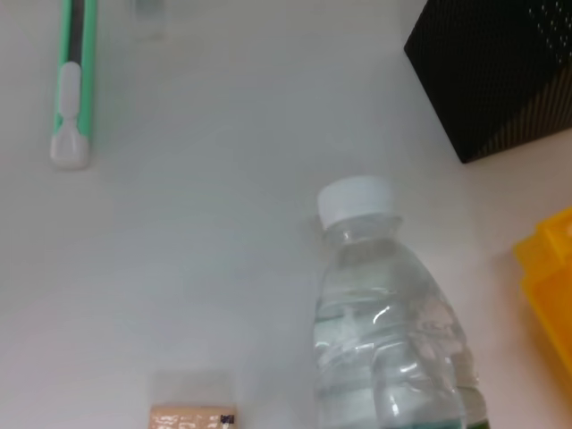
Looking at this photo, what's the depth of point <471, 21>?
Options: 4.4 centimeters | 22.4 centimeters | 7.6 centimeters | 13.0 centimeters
22.4 centimeters
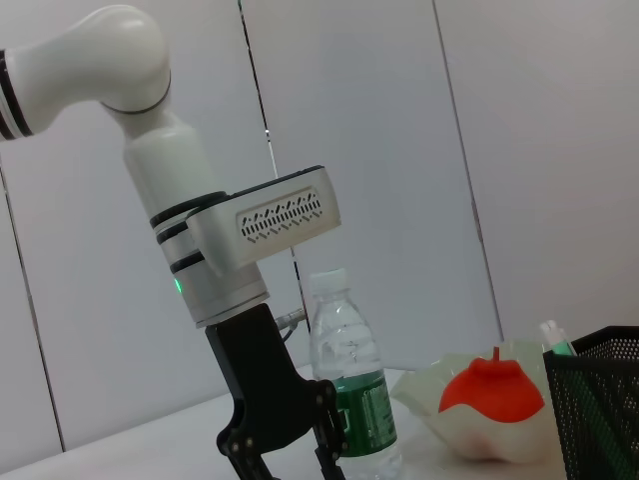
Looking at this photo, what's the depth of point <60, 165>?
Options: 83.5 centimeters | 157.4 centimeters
83.5 centimeters
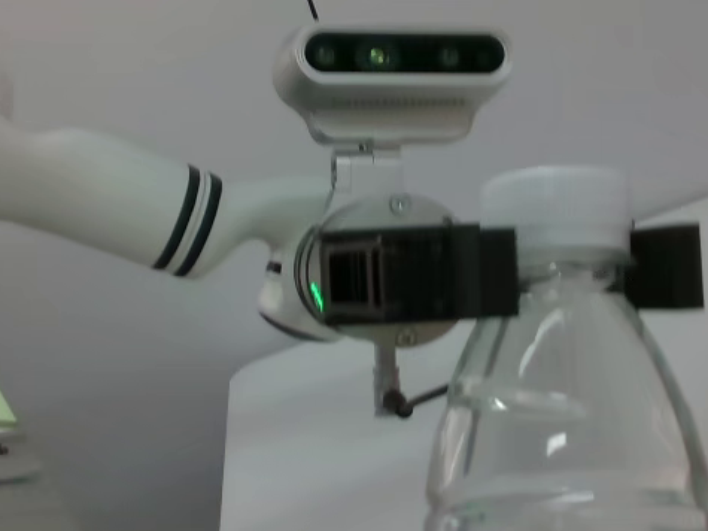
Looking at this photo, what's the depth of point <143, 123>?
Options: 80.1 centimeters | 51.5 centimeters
80.1 centimeters
